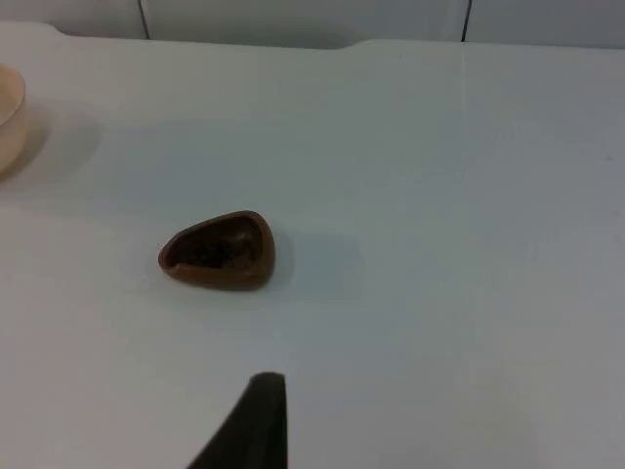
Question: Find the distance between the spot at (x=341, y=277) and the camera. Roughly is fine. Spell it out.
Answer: forty-nine centimetres

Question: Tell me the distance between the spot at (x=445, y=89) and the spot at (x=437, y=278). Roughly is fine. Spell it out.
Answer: twenty-seven centimetres

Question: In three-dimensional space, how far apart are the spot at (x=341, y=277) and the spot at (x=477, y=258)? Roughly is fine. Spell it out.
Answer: twelve centimetres

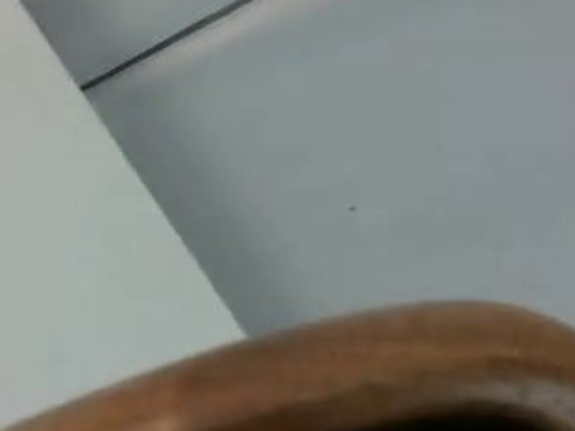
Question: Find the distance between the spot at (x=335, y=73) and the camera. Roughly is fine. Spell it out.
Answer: fifty-three centimetres

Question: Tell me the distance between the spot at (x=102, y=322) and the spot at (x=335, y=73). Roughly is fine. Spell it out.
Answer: sixteen centimetres

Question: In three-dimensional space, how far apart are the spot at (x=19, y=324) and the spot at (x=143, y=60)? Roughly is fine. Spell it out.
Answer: sixteen centimetres

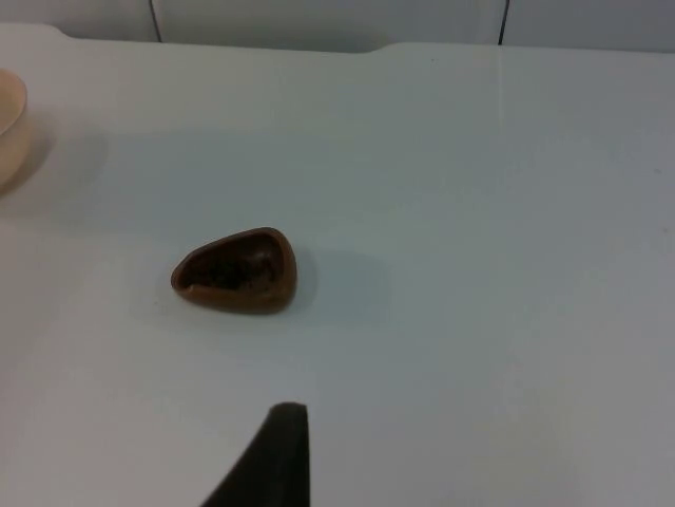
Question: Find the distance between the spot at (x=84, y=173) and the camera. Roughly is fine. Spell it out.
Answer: sixty centimetres

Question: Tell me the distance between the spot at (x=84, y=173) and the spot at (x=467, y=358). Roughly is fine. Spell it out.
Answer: thirty-nine centimetres

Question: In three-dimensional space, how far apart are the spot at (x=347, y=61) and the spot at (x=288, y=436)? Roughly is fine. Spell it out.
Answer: sixty-seven centimetres

